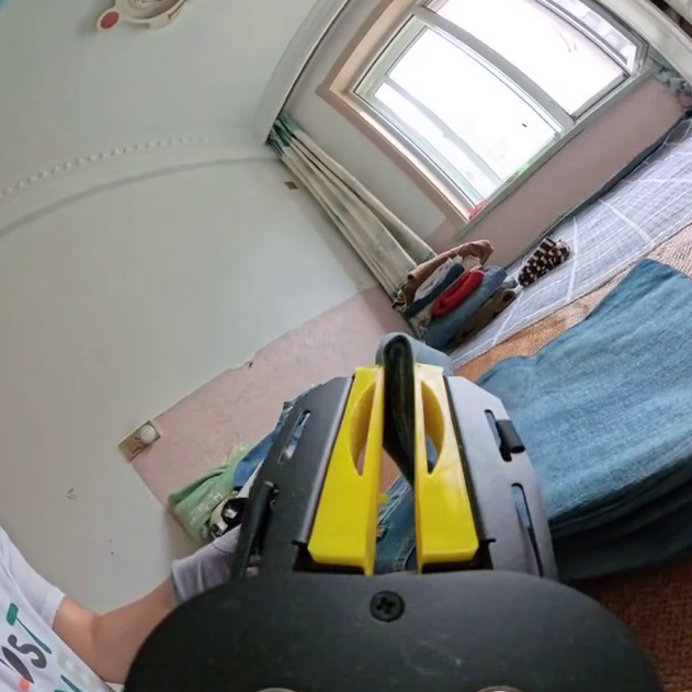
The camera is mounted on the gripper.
I'd like the distance from the camera to the point at column 227, row 375. 2.37 m
Estimate how far the point at column 479, row 344 lies from the point at column 524, row 195 in the physical scene. 2.38 m
How far does the point at column 308, row 145 lie from the point of view of this shot? 3.72 m
is the point at column 479, row 344 more distant from the lens than the point at column 524, row 195
Reply YES or NO. NO
Figure out whether the point at column 484, row 329 or the point at column 377, row 304 is nearer the camera. The point at column 484, row 329
What's the depth to the point at column 321, row 144? 3.73 m
